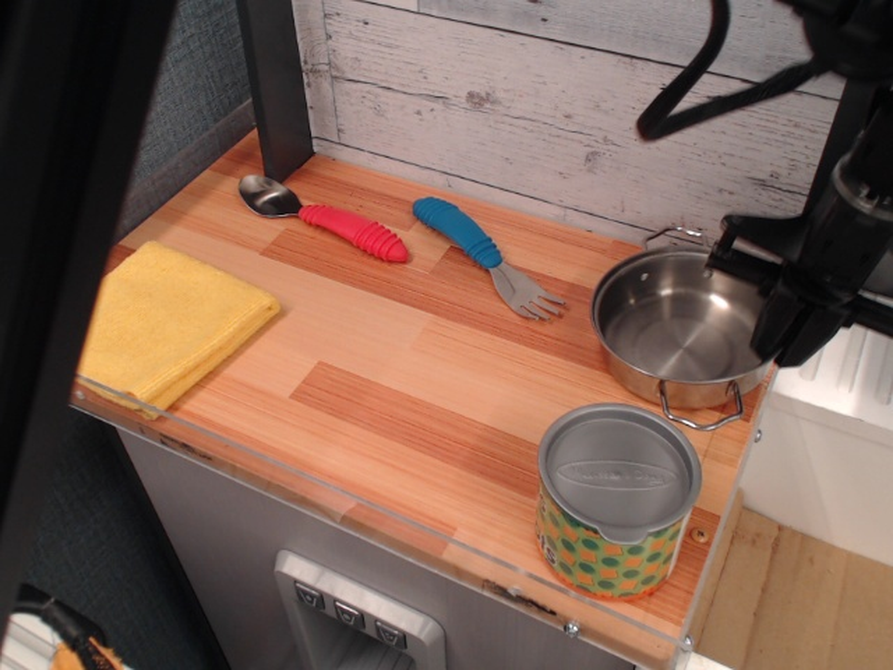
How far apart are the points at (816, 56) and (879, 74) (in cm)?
2.1
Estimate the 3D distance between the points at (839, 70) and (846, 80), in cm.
0.4
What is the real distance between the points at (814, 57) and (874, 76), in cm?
2.0
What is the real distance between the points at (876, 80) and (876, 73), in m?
0.002
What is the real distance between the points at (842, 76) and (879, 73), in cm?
1.1
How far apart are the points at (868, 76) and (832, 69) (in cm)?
1.2
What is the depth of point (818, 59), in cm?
26.6
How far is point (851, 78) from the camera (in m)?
0.259
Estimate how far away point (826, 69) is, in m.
0.264
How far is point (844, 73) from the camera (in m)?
0.260
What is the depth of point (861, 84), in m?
0.257
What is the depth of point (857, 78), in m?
0.257
